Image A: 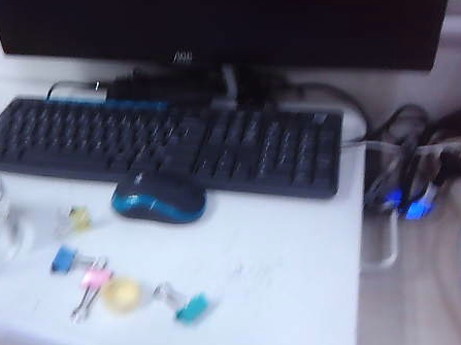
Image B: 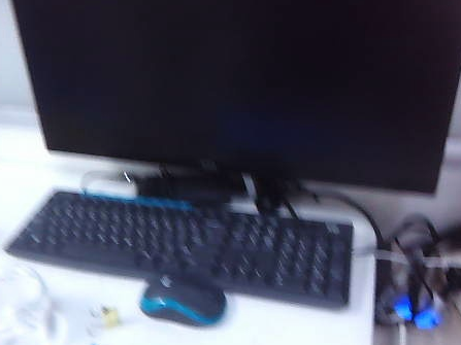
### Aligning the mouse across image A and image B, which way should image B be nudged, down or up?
up

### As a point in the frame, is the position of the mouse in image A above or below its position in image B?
above

